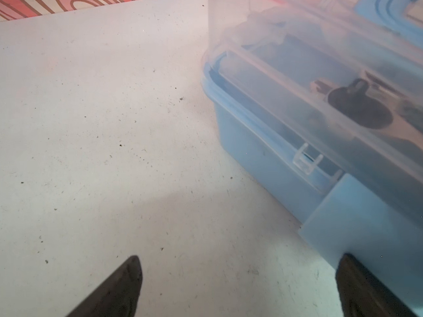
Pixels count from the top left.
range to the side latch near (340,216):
90 mm
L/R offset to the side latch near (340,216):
43 mm right
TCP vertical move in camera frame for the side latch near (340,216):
up
